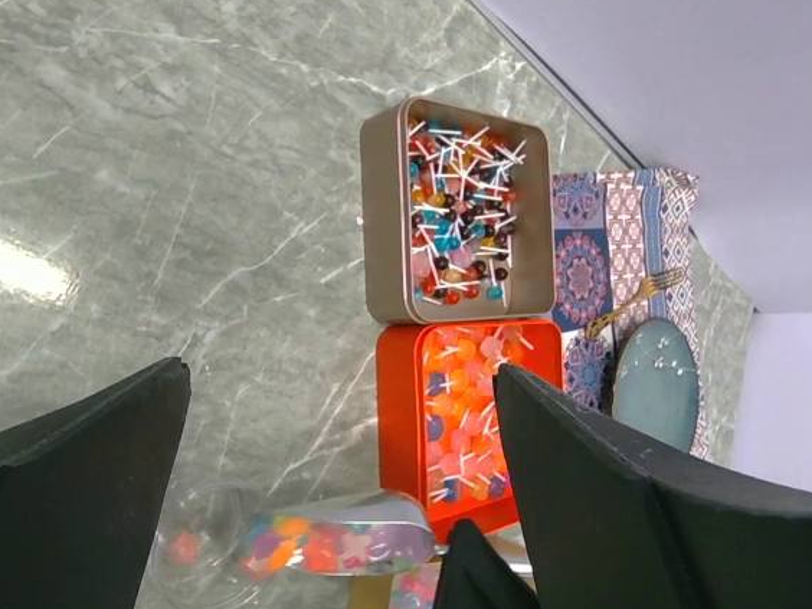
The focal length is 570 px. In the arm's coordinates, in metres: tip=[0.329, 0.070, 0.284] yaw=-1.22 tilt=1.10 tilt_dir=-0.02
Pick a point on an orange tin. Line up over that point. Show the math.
Orange tin: pixel (441, 364)
Going straight down, the gripper lands at: (118, 363)
Error right in the image ~ 0.279 m
Error up in the image ~ 0.002 m
Image right, in the arm's axes = (cos(yaw), sin(yaw)) = (cos(-1.22), sin(-1.22)) = (0.344, -0.939)
Image up, in the arm's axes = (-sin(yaw), cos(yaw)) = (0.939, 0.344)
Move = error right * image right + error up * image up = 0.279 * (0.344, -0.939) + 0.002 * (0.939, 0.344) = (0.098, -0.261) m
New position = tip + move = (0.329, 0.070) + (0.098, -0.261) = (0.427, -0.191) m
Distance to move = sqrt(0.098**2 + (-0.261)**2) = 0.279 m
Lined up before moving (within 0.02 m)? 0.279 >= 0.02, so no
